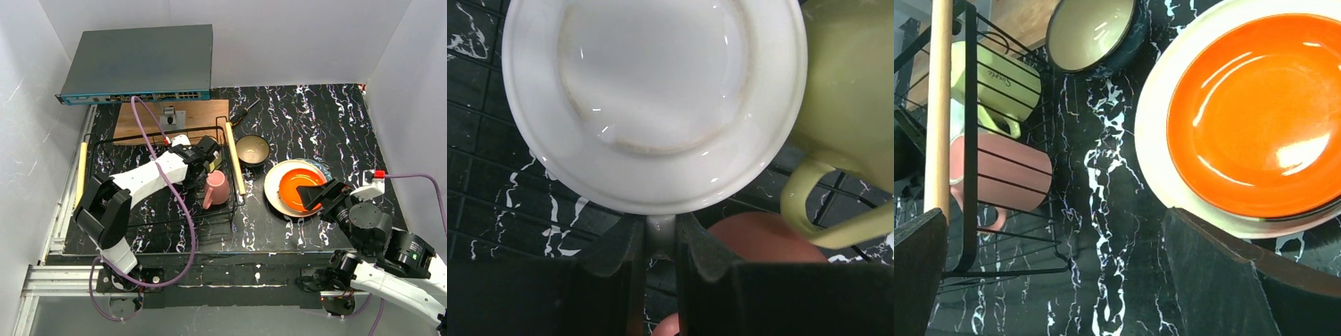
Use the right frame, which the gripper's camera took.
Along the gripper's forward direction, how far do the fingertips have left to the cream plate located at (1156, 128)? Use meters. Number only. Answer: 0.18
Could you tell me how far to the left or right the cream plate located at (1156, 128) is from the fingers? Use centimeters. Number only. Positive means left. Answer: -9
